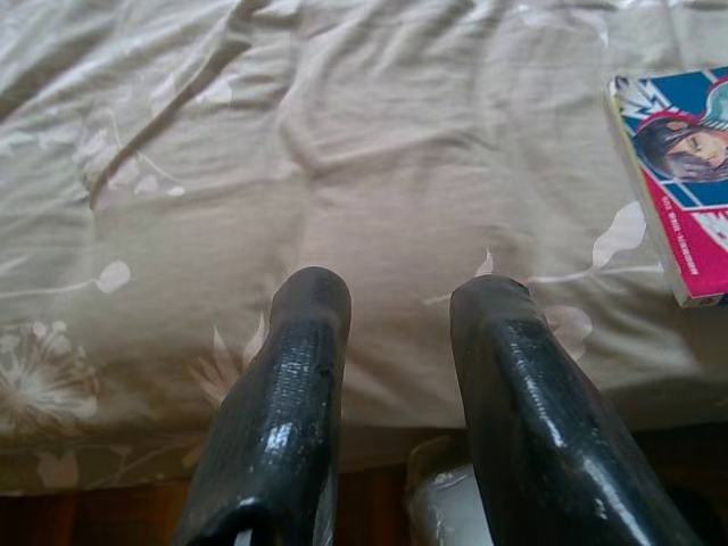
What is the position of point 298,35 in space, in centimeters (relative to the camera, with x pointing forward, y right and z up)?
(34.6, -4.8, 17.9)

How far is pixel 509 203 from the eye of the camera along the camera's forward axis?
27.9 cm

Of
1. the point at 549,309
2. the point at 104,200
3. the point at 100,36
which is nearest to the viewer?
the point at 549,309

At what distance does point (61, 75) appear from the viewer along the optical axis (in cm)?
34.5

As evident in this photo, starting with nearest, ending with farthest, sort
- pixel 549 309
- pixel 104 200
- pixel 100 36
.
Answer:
pixel 549 309 → pixel 104 200 → pixel 100 36

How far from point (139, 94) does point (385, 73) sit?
0.18 meters

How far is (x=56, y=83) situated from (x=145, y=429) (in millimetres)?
264

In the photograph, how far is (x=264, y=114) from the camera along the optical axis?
12.58 inches

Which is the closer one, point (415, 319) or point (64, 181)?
point (415, 319)

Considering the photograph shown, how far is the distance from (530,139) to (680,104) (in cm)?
9.4

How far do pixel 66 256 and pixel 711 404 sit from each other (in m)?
0.40

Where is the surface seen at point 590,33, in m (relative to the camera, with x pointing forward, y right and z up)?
(0.325, 0.164, 0.172)

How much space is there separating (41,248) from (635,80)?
0.40 meters

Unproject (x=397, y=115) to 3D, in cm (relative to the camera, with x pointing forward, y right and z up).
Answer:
(30.9, 2.3, 10.6)

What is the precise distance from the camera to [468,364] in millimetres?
86

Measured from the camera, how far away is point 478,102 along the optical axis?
30.9 cm

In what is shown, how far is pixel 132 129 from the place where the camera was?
12.66 inches

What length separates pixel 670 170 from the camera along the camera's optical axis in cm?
26.6

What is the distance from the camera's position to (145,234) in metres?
0.29

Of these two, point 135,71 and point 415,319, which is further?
point 135,71

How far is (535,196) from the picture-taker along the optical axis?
10.97 inches

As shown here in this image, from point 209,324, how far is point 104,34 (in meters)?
0.26
